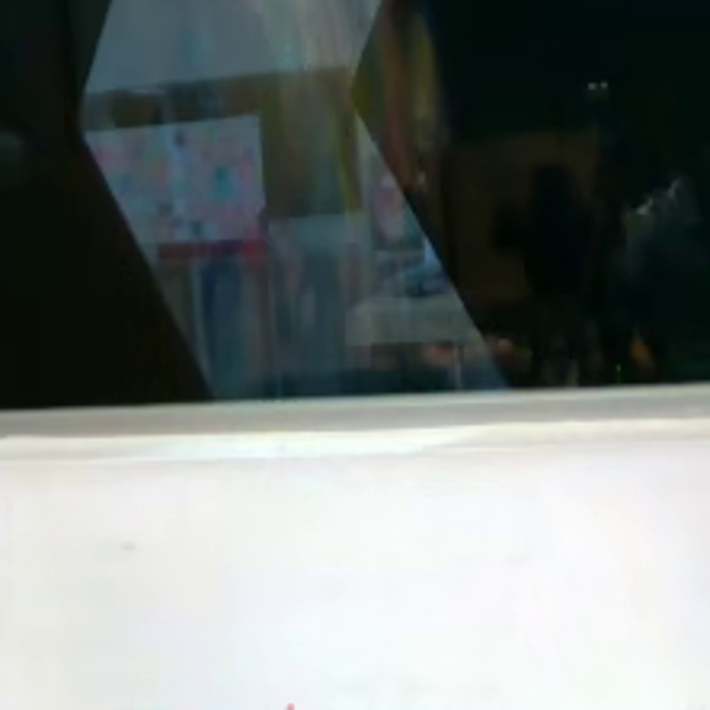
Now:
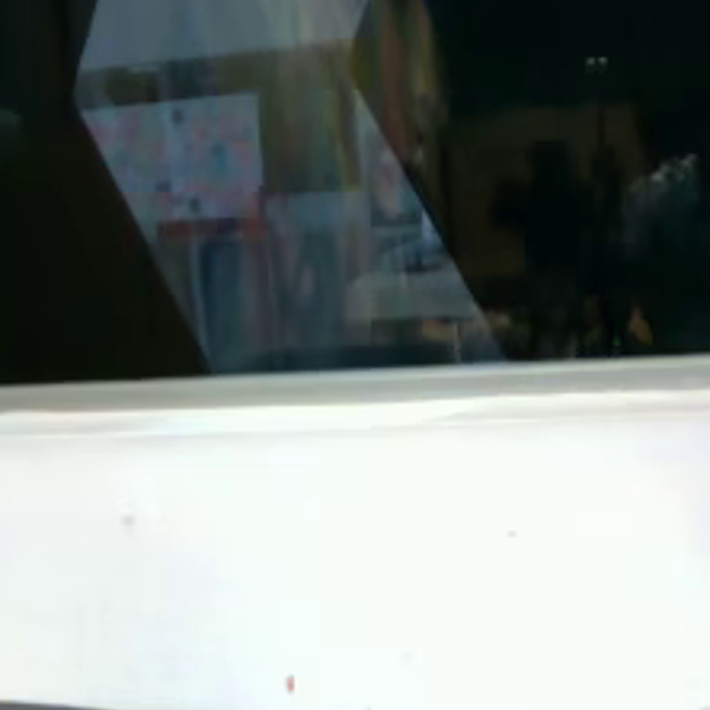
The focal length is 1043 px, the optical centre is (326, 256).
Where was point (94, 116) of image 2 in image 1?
[97, 139]
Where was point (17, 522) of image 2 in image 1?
[18, 546]
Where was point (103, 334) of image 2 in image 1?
[106, 357]
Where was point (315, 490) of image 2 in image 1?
[315, 516]
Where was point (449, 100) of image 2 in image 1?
[451, 126]
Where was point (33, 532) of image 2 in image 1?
[34, 556]
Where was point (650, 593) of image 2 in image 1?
[653, 621]
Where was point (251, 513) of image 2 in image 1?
[251, 538]
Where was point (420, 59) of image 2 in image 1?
[422, 85]
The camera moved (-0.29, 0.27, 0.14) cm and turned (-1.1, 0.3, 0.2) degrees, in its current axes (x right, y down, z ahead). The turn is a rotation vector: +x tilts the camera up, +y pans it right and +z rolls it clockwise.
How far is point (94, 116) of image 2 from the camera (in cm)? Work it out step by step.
In image 1: (97, 139)
Lens distortion: small
With the camera's turn undone = (97, 139) rotated by (1.1, -0.3, -0.2) degrees = (90, 119)
Shift in x = 90 - 94 = -4 px, too small to triangulate
Estimated depth ≈ 74.3 cm
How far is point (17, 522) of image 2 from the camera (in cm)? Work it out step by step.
In image 1: (18, 546)
Lens distortion: small
With the camera's turn undone = (18, 546) rotated by (1.1, -0.3, -0.2) degrees = (15, 526)
Shift in y = 526 - 522 = 4 px, too small to triangulate
Estimated depth ≈ 74.0 cm
